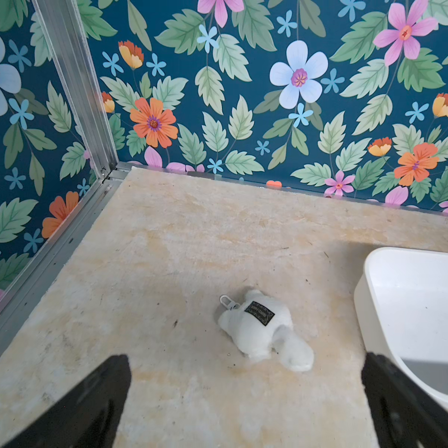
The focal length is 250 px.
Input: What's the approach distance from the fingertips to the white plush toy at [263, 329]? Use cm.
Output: approximately 12.1 cm
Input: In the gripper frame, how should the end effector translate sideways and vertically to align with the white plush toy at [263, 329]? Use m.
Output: 0.010 m right / 0.117 m down
